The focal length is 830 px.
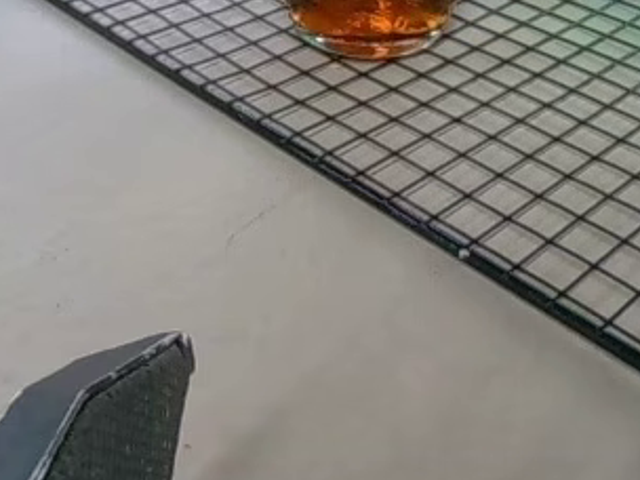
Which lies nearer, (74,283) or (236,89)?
(74,283)

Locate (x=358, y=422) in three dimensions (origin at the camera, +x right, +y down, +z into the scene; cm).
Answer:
(0.7, 3.3, 15.1)

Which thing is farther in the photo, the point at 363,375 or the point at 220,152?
the point at 220,152

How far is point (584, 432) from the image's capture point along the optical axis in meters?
0.15

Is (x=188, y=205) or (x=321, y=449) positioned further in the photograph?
(x=188, y=205)

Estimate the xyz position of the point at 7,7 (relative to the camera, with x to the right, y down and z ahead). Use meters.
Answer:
(-0.100, -0.075, 0.281)

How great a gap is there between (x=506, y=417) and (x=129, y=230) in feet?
0.32

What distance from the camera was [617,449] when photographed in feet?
0.47

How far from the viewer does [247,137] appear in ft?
0.73

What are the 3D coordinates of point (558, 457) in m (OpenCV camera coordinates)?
(0.042, 0.039, 0.142)

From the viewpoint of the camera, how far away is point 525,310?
168 millimetres

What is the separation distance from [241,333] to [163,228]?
0.04 metres

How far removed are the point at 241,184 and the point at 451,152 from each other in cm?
5.4

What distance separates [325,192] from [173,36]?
9.0 centimetres

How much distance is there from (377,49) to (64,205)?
10.1cm

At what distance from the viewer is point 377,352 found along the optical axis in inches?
6.40

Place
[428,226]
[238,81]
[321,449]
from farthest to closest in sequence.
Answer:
1. [238,81]
2. [428,226]
3. [321,449]

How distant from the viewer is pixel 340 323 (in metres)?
0.17

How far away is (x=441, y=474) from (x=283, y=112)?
120mm

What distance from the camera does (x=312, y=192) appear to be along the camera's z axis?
20.3cm

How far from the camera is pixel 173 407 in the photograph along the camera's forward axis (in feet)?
0.33

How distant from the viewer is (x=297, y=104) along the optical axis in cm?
23.2

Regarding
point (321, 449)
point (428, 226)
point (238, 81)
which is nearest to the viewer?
point (321, 449)
